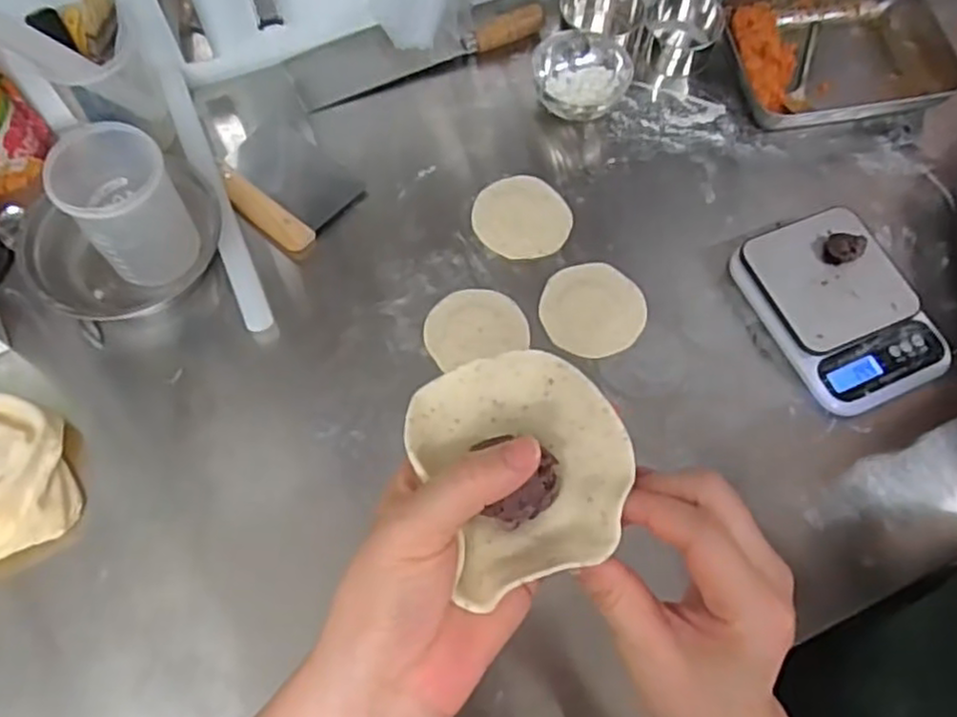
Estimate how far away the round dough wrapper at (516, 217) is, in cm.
76.8
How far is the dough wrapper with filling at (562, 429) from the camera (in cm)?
28.6
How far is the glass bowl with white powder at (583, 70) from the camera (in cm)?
81.3
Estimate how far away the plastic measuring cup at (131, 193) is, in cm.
68.1
